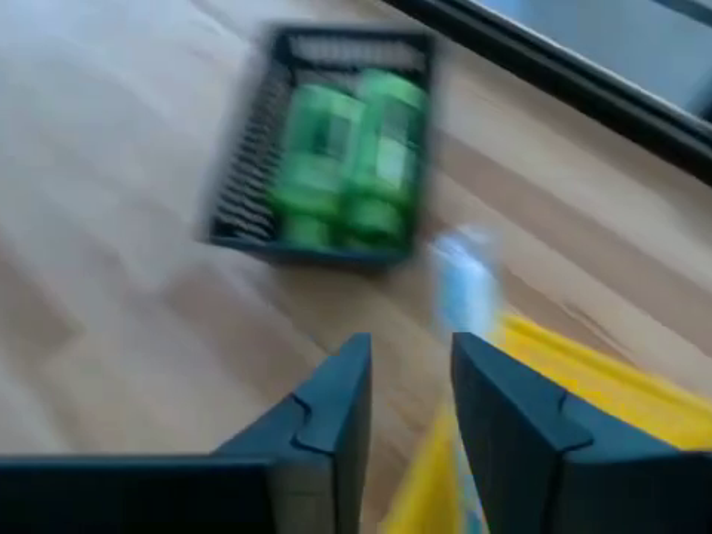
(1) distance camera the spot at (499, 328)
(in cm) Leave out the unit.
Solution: 20.3
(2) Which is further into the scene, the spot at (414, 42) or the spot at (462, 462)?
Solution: spot at (414, 42)
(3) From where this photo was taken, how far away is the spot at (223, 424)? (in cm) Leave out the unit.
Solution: 26.2
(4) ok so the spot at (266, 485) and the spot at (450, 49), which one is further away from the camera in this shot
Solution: spot at (450, 49)
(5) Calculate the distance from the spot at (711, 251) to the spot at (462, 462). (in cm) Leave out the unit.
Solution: 20.1
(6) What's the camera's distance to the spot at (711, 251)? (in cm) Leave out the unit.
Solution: 26.9
